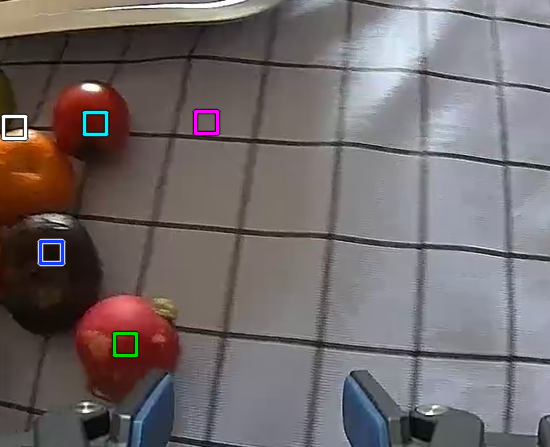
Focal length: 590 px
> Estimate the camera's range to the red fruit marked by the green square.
It's roughly 7.3 inches from the lens.
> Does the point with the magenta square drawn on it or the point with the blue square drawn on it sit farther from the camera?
The point with the magenta square drawn on it, I'd say.
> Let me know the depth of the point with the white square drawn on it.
Looks like 10.4 inches.
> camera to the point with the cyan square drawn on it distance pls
Estimated at 9.0 inches.
